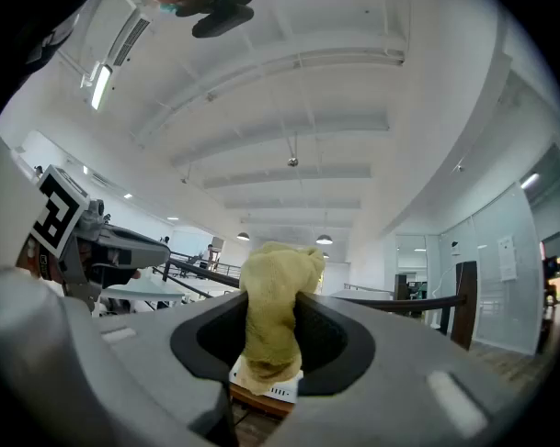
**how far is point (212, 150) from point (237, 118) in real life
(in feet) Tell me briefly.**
Somewhere around 3.7 feet.

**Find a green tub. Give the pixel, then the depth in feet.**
There isn't a green tub in this view.

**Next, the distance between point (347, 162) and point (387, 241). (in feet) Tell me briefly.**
Around 7.1 feet.

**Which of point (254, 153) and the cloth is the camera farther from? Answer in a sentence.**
Point (254, 153) is further.

